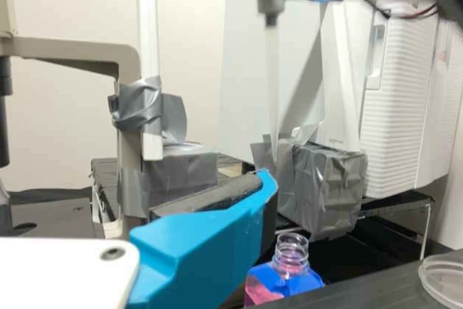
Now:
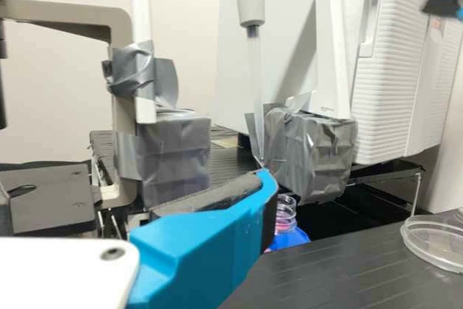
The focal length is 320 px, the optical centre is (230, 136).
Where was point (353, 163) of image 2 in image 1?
[363, 197]
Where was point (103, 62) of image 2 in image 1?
[109, 98]
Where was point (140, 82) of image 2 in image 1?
[147, 118]
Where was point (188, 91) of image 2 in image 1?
[191, 117]
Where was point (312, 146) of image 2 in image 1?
[322, 180]
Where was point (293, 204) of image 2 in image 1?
[305, 244]
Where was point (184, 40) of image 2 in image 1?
[187, 68]
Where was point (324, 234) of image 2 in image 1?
[333, 268]
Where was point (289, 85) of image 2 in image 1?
[294, 115]
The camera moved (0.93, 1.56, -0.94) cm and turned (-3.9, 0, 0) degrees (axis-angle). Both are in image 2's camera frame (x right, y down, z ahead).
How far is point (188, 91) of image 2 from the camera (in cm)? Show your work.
Same point in image 1: (191, 117)
Lens distortion: small
Without the rotation = (191, 117) rotated by (3.9, 0, 0) degrees = (191, 95)
Disparity in y = 95 - 91 = 4 px, too small to triangulate
Depth by eye ≈ 113.1 cm
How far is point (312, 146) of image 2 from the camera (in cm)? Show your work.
Same point in image 1: (322, 180)
Lens distortion: small
Without the rotation = (322, 180) rotated by (3.9, 0, 0) degrees = (321, 158)
Disparity in y = 158 - 146 = 12 px
Pixels from centre = 158 - 136 = 22 px
Depth = (focal length · move down - pixels from centre · move ahead) / disparity = (320 · 1.56 - 22 · (-0.94)) / 12 = (499.2 - (-20.68)) / 12 = 519.88 / 12 = 43.3 cm
